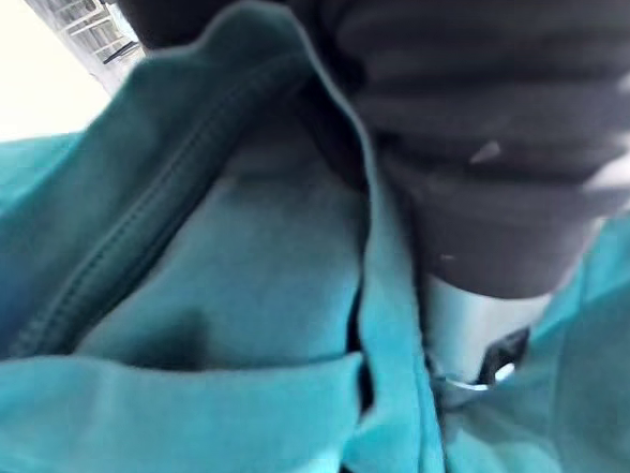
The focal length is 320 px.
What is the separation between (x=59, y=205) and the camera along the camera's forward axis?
7.2 cm

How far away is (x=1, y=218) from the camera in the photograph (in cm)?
6.8

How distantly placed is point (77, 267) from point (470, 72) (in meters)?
0.111

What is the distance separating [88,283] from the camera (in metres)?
0.071

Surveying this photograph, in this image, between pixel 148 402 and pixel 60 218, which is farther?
pixel 60 218

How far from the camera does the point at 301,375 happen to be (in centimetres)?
5.8

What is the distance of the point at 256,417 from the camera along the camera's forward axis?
6.0cm

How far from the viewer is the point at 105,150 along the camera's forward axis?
0.248ft

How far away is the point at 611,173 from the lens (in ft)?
0.317

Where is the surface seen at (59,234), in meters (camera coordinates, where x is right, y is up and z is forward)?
(-0.056, 0.000, 0.071)

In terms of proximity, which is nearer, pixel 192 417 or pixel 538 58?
pixel 192 417

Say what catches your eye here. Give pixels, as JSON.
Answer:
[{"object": "teal cloth", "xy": [235, 301]}]

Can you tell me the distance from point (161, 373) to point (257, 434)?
0.084ft

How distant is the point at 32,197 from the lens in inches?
2.75

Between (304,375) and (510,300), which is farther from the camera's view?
(510,300)

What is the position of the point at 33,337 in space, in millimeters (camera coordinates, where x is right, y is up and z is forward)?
(-62, -22, 71)

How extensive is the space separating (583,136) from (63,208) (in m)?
0.133

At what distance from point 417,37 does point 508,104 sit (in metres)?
0.031
